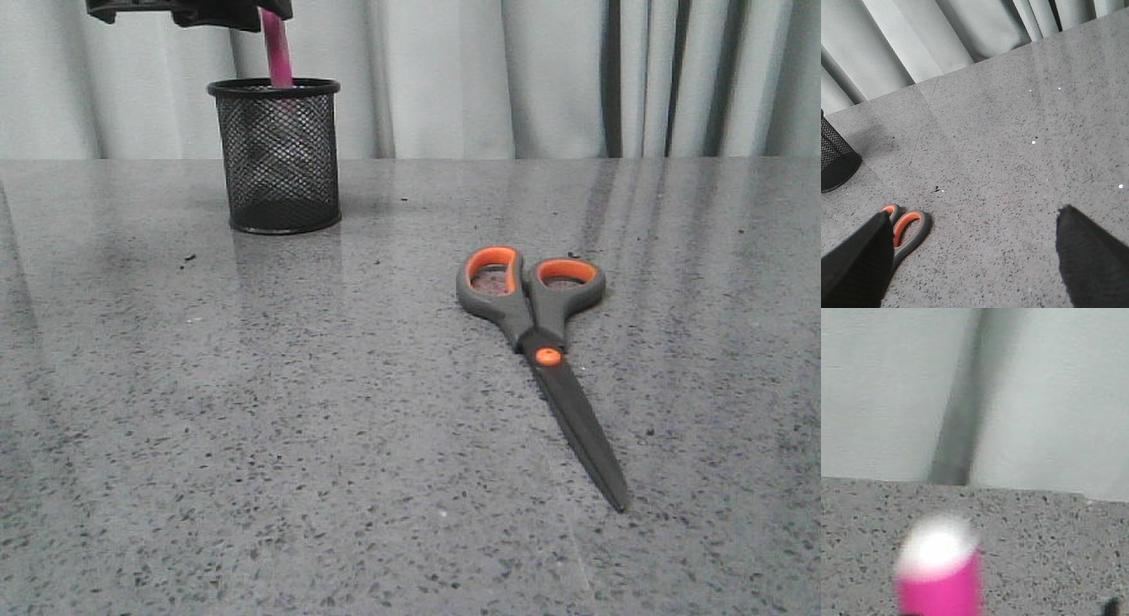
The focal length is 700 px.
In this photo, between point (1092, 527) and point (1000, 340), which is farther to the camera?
point (1092, 527)

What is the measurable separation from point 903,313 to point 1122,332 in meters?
0.092

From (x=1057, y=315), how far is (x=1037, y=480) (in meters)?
0.094

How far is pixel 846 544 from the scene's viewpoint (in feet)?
1.003

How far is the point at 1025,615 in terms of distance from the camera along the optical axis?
12.12 inches

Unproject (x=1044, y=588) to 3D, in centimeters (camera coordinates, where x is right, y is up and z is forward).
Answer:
(3.2, -5.9, 32.2)

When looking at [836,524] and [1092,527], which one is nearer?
[836,524]

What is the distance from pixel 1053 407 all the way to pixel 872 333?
9.4 cm

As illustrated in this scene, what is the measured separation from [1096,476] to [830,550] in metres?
0.137

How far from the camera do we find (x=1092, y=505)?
0.369 metres

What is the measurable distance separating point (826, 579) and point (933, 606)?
0.616ft

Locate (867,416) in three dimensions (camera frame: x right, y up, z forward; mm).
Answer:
(-46, 19, 300)

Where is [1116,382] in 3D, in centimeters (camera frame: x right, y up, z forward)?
(6.3, 3.5, 30.9)

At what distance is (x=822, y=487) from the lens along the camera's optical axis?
32.3 centimetres

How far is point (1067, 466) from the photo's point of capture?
13.64 inches

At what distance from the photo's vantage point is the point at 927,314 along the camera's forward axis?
0.272 meters

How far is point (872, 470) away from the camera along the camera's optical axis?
12.90 inches

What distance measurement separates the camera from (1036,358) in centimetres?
30.7

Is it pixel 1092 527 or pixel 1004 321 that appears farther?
pixel 1092 527

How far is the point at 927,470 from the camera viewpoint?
345mm

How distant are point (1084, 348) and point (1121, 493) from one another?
0.322ft
